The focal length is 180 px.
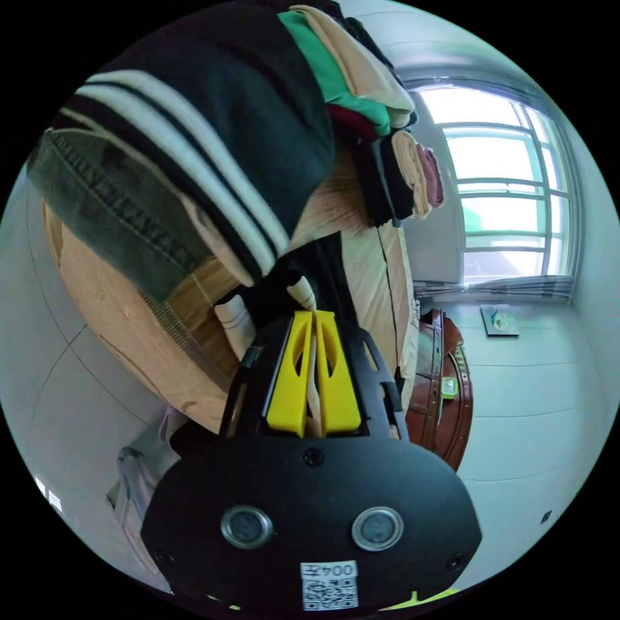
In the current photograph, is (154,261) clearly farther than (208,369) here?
No

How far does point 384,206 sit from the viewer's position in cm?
66.2

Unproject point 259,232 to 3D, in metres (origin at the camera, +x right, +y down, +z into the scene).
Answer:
(-0.037, -0.059, 0.118)

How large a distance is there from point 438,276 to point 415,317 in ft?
3.73

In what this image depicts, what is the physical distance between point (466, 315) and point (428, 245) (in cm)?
132.6

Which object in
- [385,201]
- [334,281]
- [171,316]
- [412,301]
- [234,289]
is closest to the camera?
[171,316]

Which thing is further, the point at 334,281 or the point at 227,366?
the point at 334,281

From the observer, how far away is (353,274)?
55.5cm

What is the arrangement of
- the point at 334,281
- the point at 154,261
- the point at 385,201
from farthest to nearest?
the point at 385,201 → the point at 334,281 → the point at 154,261

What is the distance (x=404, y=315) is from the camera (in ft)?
4.98

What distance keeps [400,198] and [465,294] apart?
2.93 metres

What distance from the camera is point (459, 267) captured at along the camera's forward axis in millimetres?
2288

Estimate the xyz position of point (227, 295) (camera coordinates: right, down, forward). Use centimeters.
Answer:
(-10.7, -2.6, 21.6)

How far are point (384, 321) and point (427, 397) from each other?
131.6 cm

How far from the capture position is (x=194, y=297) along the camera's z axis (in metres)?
0.18

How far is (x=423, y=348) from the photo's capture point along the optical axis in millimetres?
2008

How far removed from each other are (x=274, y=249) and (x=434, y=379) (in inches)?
86.65

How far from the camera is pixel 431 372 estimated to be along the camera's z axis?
1.74 m

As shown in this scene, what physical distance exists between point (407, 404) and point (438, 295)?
2175 mm

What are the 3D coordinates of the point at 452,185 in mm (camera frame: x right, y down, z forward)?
(1863, -1736, 1581)

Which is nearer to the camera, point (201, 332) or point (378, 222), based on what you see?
point (201, 332)

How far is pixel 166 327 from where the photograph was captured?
0.16 m

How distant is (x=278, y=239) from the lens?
13.5 cm
